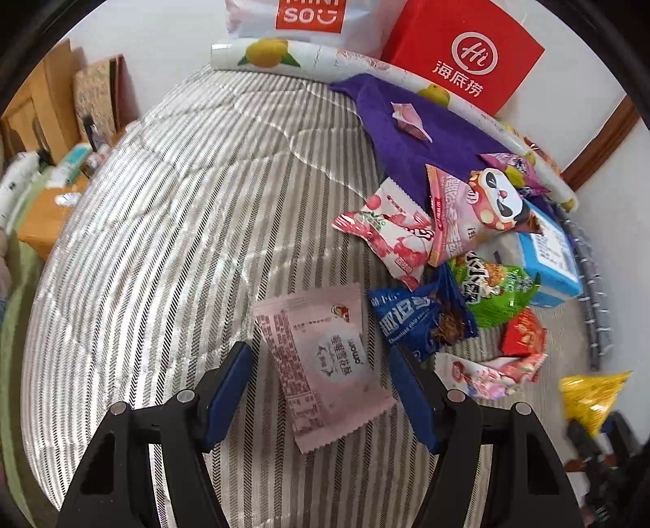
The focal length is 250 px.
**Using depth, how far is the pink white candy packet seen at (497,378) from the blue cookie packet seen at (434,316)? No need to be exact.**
That's roughly 70 millimetres.

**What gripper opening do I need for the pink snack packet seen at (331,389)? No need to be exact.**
43 millimetres, roughly.

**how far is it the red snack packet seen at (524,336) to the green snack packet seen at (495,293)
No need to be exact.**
66 millimetres

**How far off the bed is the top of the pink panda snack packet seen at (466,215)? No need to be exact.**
Its top is 76 millimetres up.

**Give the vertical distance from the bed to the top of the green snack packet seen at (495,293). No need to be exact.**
Its top is 56 millimetres up.

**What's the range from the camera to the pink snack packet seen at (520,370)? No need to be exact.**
It's 134 millimetres away.

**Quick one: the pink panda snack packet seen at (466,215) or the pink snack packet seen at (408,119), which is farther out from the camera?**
That's the pink snack packet.

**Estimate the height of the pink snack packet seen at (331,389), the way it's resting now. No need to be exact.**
Its top is 20 millimetres up.

